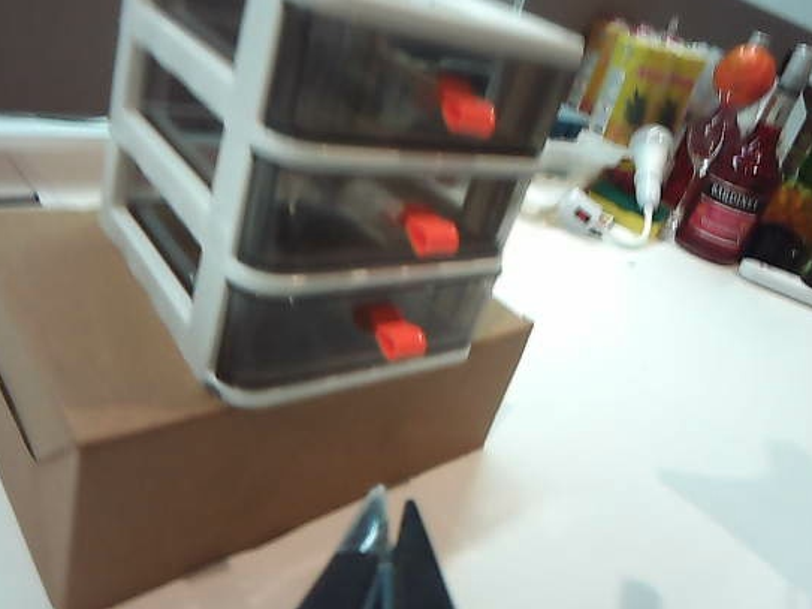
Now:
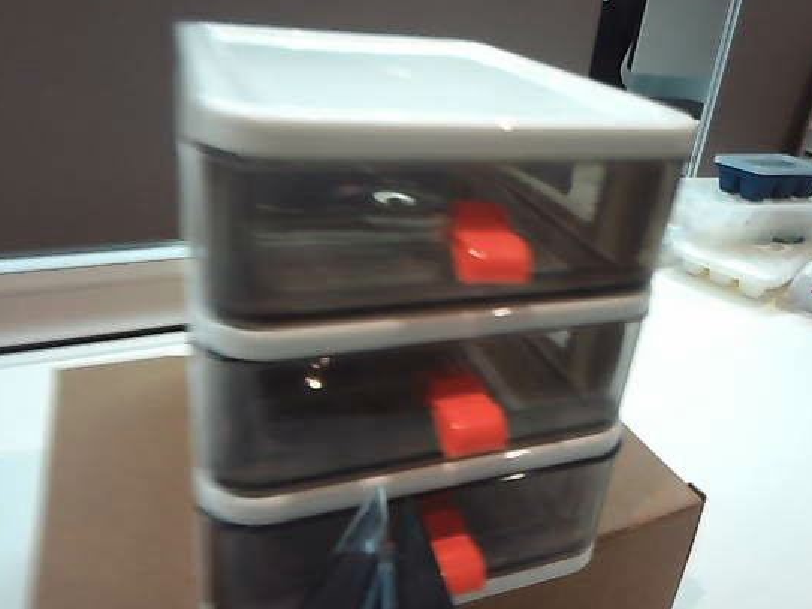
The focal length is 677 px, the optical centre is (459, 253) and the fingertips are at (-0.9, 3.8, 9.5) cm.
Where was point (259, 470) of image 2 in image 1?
[278, 257]
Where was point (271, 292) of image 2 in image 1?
[317, 117]
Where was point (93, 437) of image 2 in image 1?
[31, 267]
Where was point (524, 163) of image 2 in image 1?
[464, 55]
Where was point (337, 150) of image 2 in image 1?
[374, 20]
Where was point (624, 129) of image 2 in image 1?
[528, 39]
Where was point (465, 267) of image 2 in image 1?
[449, 117]
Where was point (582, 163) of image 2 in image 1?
[498, 61]
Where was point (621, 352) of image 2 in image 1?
[508, 206]
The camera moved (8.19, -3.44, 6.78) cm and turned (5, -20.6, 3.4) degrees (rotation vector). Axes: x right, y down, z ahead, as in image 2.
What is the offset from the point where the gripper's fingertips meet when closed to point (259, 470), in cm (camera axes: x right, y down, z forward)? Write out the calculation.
Same point in image 1: (278, 257)
Lens distortion: small
Without the rotation = (278, 257) rotated by (-5, 20.6, -3.4) degrees = (528, 319)
Shift in x = 528 - 259 = 269 px
Pixels from centre = 528 - 459 = 69 px
Depth = (focal length * move right - pixels from centre * move ahead) / shift = (677 * 8.19 - 69 * 6.78) / 269 = (5544.63 - 467.82) / 269 = 5076.81 / 269 = 18.9 cm
Right of the camera = (x - centre x) * depth / focal length = (259 - 459) * 18.9 / 677 = -5.6 cm
Down from the camera = (y - centre y) * depth / focal length = (470 - 253) * 18.9 / 677 = 6.1 cm
From the fingertips = (right, down, depth) - fingertips = (-5.6, 6.1, 18.9) - (-0.9, 3.8, 9.5) = (-4.7, 2.3, 9.4) cm
Between the fingers? no
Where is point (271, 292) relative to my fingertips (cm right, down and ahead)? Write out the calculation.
Same point in image 1: (317, 117)
Lens distortion: small
Without the rotation = (317, 117) rotated by (-5, 20.6, -3.4) degrees = (558, 181)
Shift in x = 558 - 271 = 287 px
Pixels from centre = 558 - 459 = 99 px
Depth = (focal length * move right - pixels from centre * move ahead) / shift = (677 * 8.19 - 99 * 6.78) / 287 = (5544.63 - 671.22) / 287 = 4873.41 / 287 = 17.0 cm
Right of the camera = (x - centre x) * depth / focal length = (271 - 459) * 17.0 / 677 = -4.7 cm
Down from the camera = (y - centre y) * depth / focal length = (292 - 253) * 17.0 / 677 = 1.0 cm
From the fingertips = (right, down, depth) - fingertips = (-4.7, 1.0, 17.0) - (-0.9, 3.8, 9.5) = (-3.8, -2.8, 7.5) cm
Between the fingers? no
